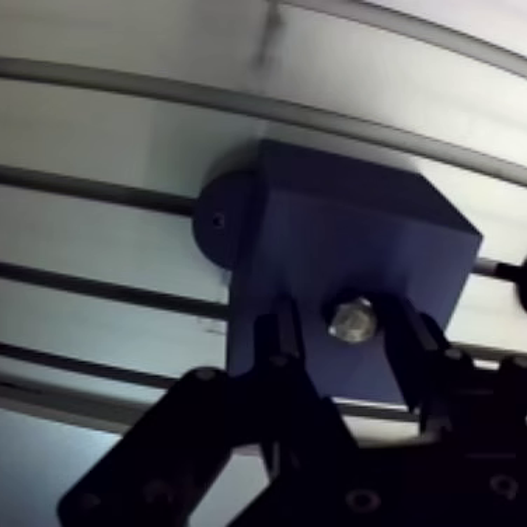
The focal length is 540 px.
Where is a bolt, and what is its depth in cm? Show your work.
Position in the image: (352, 328)
Endpoints: (331, 320), (376, 320)
Size in pixels = 376 − 331 = 45 px
Actual size ≈ 1.5 cm
Depth = focal length × actual size ÷ size in pixels = 540 × 1.5 ÷ 45 = 18.0 cm
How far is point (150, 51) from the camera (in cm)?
20.5
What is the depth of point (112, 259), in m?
0.25
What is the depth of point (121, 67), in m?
0.21
